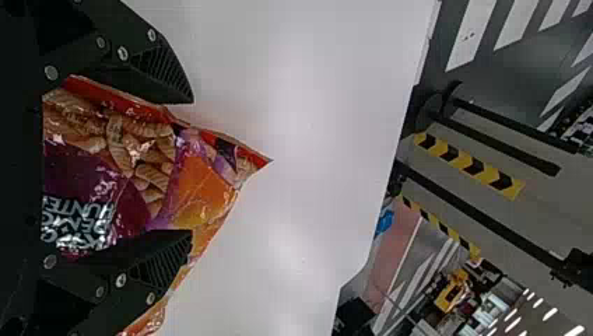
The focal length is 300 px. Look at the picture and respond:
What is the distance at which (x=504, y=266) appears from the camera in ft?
7.11

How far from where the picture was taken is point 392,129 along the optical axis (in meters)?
0.47

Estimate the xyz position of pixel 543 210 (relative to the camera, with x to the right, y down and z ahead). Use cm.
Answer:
(154.8, 27.7, 188.4)

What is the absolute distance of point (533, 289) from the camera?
80.86 inches

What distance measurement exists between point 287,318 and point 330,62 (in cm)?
51.9

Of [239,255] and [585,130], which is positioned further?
[585,130]

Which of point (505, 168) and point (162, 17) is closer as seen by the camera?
point (162, 17)

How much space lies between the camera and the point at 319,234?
1.640ft

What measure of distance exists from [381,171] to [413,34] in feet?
0.75

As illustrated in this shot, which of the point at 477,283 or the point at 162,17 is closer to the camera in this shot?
the point at 162,17

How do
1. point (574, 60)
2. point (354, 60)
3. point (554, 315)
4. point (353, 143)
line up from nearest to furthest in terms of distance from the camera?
point (354, 60), point (353, 143), point (574, 60), point (554, 315)

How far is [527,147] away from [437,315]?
8643mm

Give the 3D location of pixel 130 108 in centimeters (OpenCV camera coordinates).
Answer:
(-11.3, -3.9, 20.5)

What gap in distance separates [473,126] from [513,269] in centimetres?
119.8

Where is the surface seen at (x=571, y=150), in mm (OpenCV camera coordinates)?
(1842, -108, 2016)

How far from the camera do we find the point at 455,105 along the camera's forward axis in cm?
245.5

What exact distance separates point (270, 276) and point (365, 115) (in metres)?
0.28

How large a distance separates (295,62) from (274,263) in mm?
303

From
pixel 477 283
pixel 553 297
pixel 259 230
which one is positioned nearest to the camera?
pixel 259 230

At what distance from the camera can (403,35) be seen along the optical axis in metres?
0.36

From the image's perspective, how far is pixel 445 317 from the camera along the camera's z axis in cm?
959.2

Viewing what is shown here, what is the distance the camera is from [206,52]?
8.72 inches

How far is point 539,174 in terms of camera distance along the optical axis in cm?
206.7
